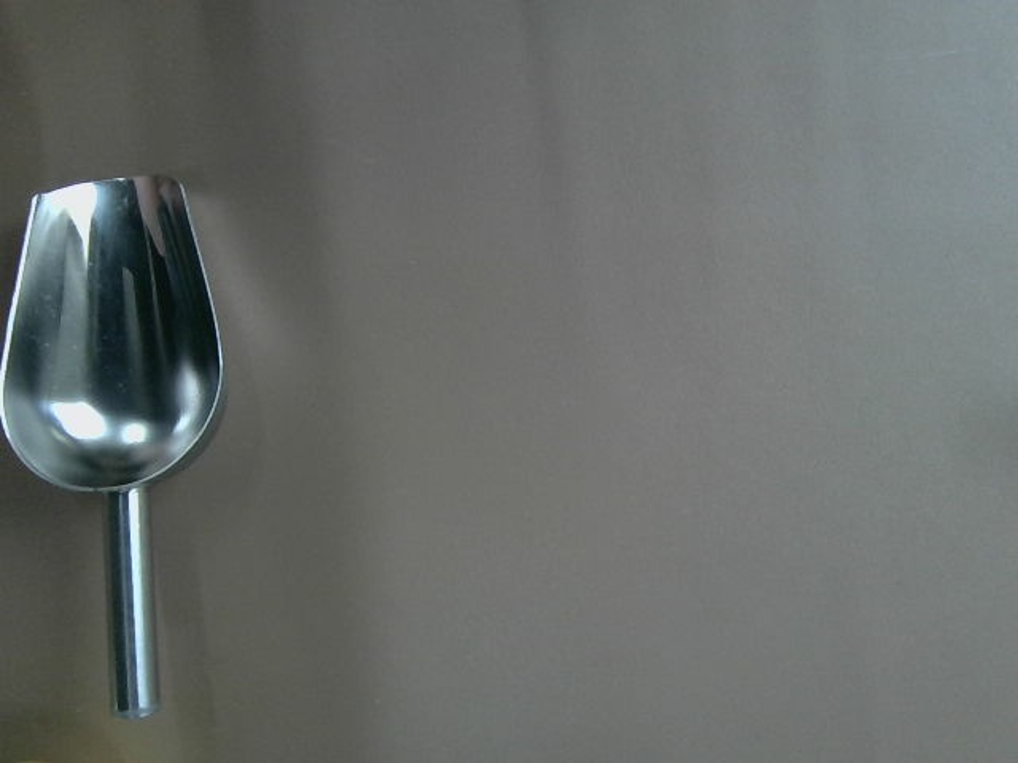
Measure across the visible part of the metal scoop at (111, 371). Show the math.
True size ≈ 20.9 cm
Endpoints: (111, 180), (111, 644)
Apparent size = 644 - 180 = 464 px
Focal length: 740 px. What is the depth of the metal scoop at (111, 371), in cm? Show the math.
Depth = focal length · true size / apparent size = 740 · 20.9 / 464 = 33.3 cm
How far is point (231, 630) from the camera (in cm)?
36.0
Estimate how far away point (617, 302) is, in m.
0.36
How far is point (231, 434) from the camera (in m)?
0.36
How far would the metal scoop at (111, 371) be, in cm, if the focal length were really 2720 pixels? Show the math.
Depth = focal length · true size / apparent size = 2720 · 20.9 / 464 = 122.5 cm
